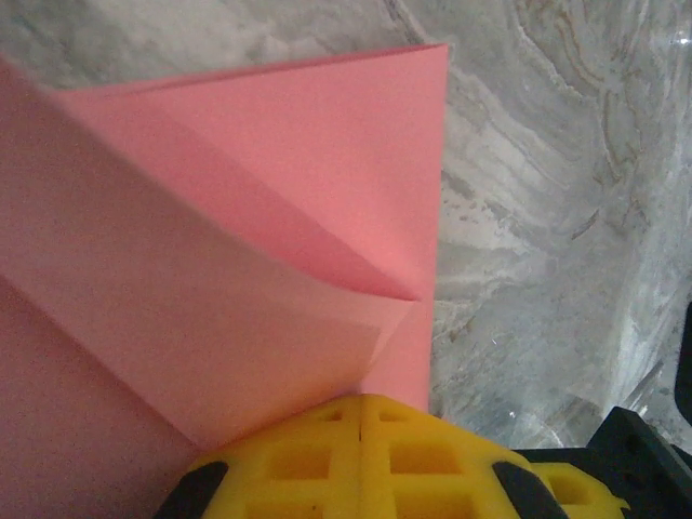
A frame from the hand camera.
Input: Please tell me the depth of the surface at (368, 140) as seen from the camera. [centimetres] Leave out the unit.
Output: 6.9
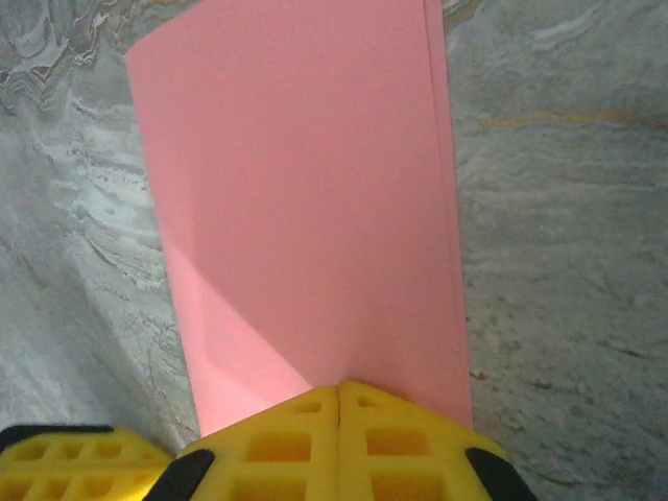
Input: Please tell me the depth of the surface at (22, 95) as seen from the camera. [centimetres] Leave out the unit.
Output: 19.1
